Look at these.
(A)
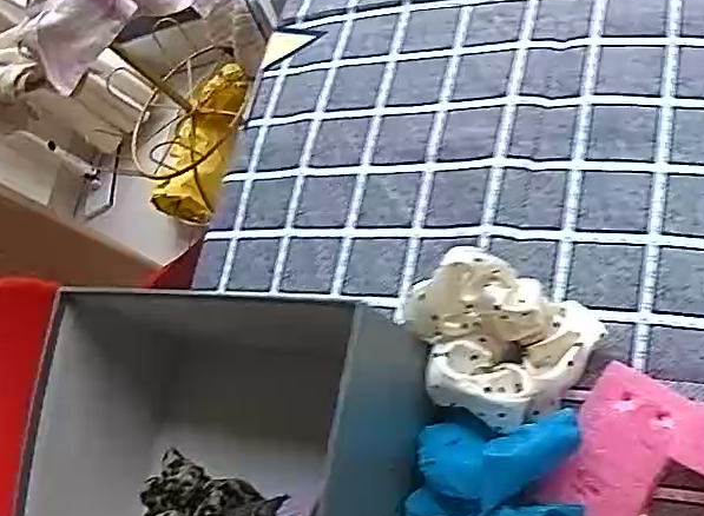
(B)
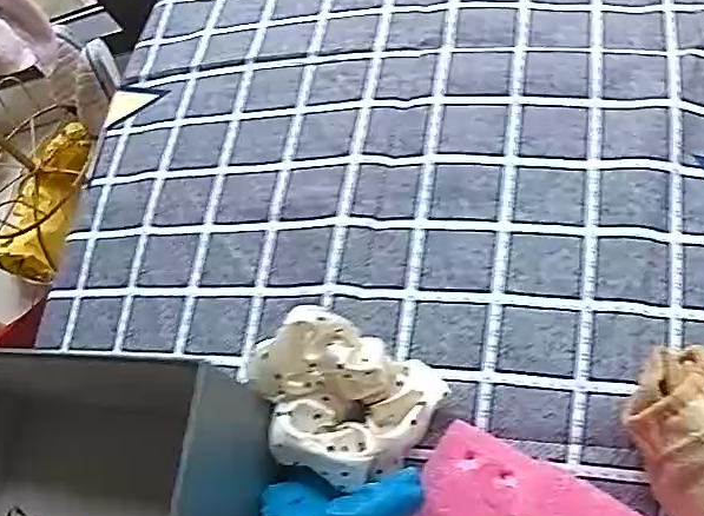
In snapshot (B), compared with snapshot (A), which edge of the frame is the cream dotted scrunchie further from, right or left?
right

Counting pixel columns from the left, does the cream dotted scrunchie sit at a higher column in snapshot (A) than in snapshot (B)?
yes

